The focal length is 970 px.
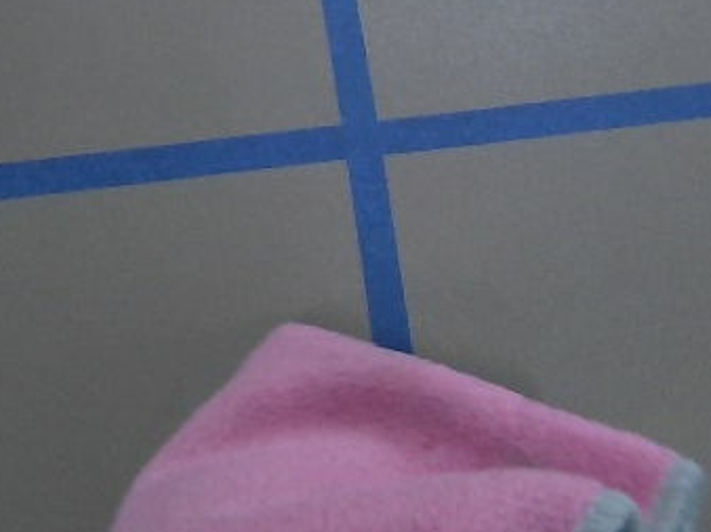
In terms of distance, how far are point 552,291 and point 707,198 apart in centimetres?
5.1

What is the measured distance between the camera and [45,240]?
25.3cm

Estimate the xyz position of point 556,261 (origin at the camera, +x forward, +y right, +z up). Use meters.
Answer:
(0.261, 0.053, 0.001)

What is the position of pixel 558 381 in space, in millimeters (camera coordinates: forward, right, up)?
(256, 52, -29)

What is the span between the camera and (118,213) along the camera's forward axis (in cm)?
25.5

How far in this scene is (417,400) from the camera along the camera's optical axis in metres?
0.221

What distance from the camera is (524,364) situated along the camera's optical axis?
25.6 cm

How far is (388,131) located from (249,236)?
0.048m

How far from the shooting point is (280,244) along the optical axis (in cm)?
25.7

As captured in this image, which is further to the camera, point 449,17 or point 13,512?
point 449,17

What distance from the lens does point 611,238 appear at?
263 millimetres

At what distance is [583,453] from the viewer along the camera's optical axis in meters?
0.219

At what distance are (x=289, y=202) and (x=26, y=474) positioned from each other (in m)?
0.095

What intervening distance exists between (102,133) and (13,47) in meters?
0.036

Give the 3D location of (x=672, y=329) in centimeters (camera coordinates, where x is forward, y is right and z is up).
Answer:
(26.0, 8.2, -1.6)

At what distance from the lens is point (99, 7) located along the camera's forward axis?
0.869ft

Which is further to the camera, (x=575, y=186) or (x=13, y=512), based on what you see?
(x=575, y=186)

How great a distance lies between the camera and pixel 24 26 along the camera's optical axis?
26.2 centimetres

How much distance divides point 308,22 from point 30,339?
4.48 inches

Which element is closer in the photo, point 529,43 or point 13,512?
point 13,512

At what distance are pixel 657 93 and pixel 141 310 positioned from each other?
0.152 m
